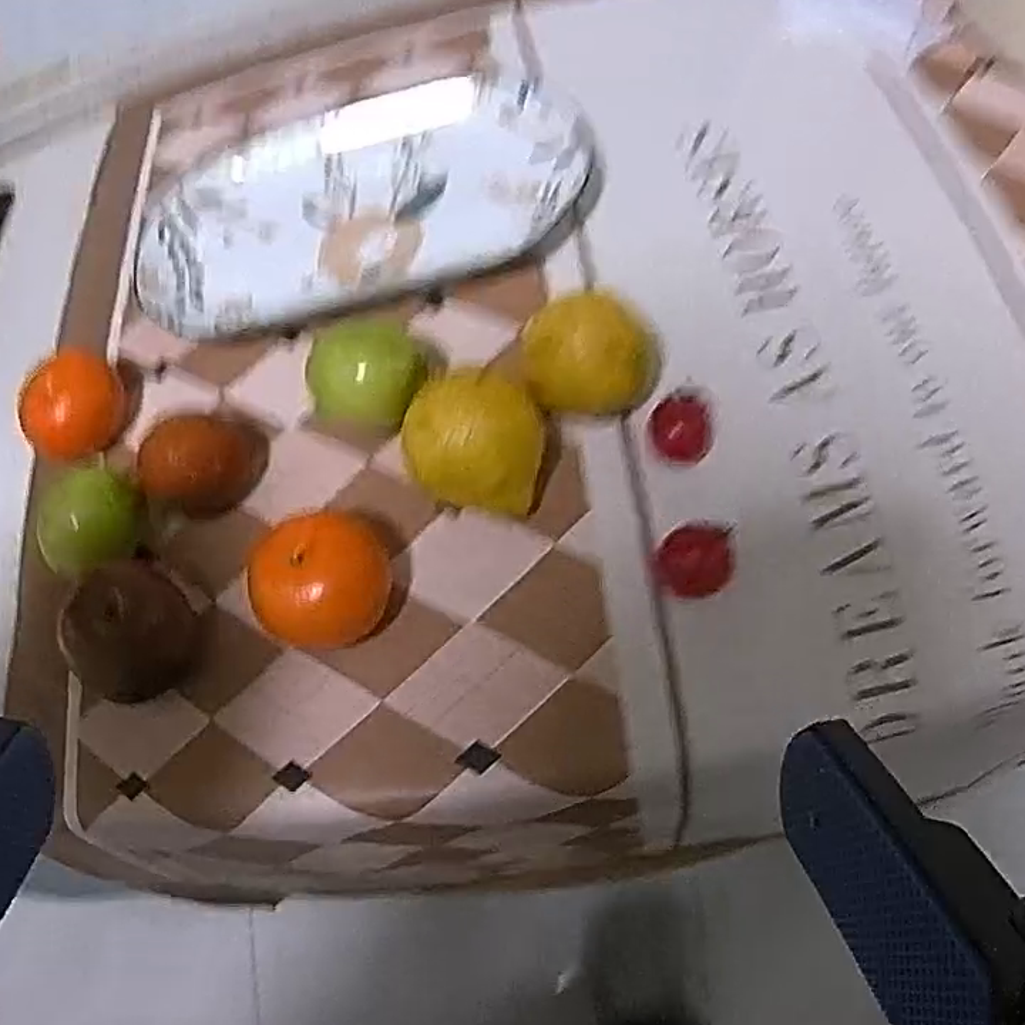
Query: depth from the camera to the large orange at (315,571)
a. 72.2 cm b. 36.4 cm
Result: b. 36.4 cm
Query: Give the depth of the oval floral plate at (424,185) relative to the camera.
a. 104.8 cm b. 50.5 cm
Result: b. 50.5 cm
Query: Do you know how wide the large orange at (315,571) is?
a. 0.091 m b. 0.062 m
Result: b. 0.062 m
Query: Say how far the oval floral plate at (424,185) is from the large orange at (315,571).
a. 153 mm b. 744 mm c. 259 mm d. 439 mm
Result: c. 259 mm
